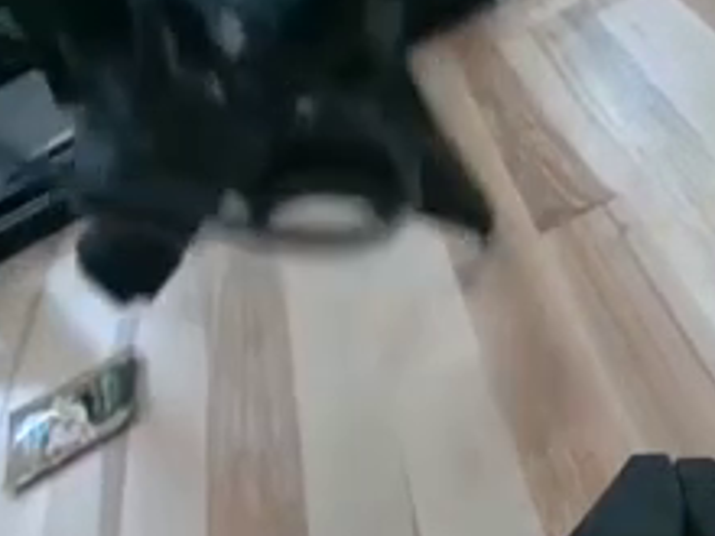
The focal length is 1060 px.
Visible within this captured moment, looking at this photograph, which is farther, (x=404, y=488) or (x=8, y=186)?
(x=8, y=186)

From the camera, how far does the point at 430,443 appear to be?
419 mm

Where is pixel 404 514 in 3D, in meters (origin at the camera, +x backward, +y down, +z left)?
(-0.397, 0.093, -0.019)

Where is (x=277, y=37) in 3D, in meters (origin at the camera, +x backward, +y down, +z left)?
(-0.306, -0.064, 0.020)

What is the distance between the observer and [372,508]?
0.407 m

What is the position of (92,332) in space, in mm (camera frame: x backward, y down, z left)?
(-638, 38, 145)

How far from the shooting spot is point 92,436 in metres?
0.549

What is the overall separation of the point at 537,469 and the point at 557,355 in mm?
57

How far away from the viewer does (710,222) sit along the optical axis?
427 millimetres

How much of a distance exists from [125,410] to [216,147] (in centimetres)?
29.1

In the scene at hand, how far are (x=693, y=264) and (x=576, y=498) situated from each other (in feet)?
0.382

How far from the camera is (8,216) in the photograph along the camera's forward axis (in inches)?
31.54

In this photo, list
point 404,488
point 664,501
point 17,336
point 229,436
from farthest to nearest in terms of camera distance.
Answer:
point 17,336, point 229,436, point 404,488, point 664,501

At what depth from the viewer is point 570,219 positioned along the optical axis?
0.482 metres

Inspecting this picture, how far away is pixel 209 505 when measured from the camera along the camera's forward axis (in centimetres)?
46.3

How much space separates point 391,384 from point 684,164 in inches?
6.53

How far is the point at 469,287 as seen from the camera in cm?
48.2

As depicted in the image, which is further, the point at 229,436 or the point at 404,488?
the point at 229,436

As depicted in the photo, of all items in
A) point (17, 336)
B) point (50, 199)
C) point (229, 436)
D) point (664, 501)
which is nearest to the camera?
point (664, 501)

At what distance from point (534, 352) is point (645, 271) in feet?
0.188

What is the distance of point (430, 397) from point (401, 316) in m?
0.062

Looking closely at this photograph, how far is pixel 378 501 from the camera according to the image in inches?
16.11
